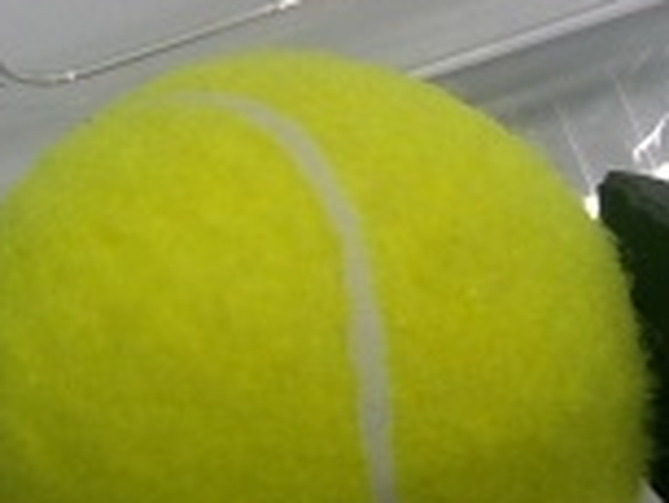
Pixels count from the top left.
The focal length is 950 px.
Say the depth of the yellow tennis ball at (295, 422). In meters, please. That's 0.077 m.
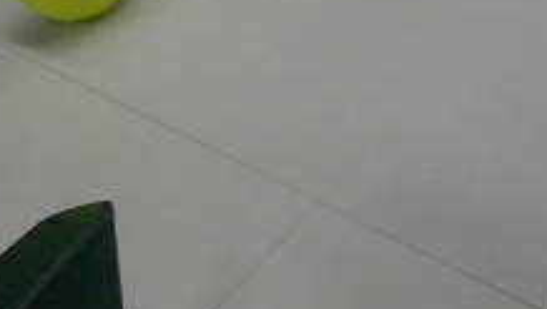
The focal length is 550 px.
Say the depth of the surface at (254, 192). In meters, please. That's 0.196 m.
